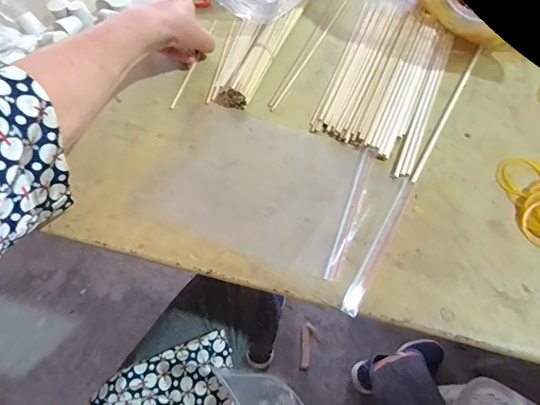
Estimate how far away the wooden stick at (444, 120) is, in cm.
41.9
